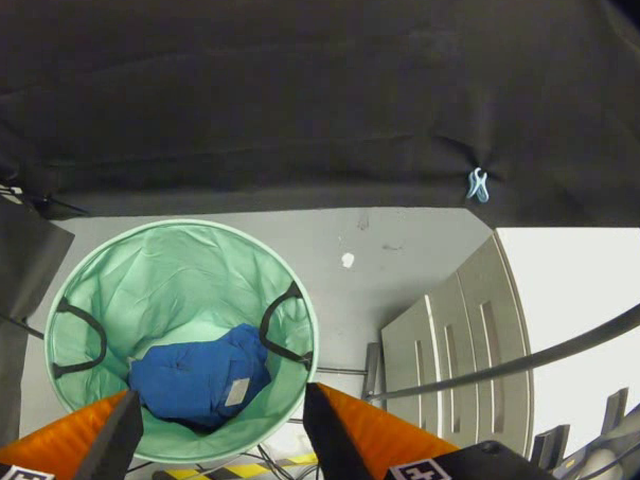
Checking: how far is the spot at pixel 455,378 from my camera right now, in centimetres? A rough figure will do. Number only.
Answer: 43
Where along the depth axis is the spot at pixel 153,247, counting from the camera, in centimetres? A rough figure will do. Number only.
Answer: 53
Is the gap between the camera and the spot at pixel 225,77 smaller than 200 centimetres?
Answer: Yes.
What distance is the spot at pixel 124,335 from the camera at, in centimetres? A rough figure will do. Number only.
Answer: 58
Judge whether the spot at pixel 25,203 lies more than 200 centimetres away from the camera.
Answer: No.
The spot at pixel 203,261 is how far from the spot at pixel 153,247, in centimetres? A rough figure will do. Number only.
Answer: 11
